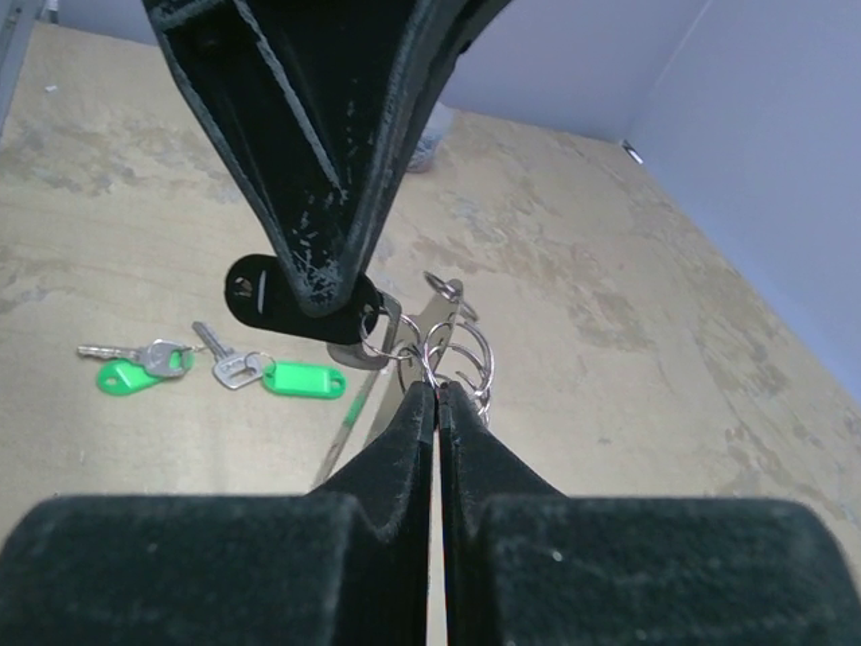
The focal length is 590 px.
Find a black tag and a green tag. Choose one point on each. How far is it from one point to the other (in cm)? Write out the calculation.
Black tag: at (263, 306), depth ~ 16.7 cm
Green tag: at (303, 380), depth ~ 33.6 cm
Gap across the image ~ 4.5 cm
Depth gap = 33.6 - 16.7 = 16.9 cm
Distance = sqrt(gap across the image**2 + depth gap**2) = sqrt(4.5**2 + 16.9**2) = 17.5 cm
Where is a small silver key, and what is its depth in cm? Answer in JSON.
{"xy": [236, 369], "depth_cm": 32.7}
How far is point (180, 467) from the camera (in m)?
0.28
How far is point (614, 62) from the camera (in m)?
0.78
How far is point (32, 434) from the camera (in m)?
0.27
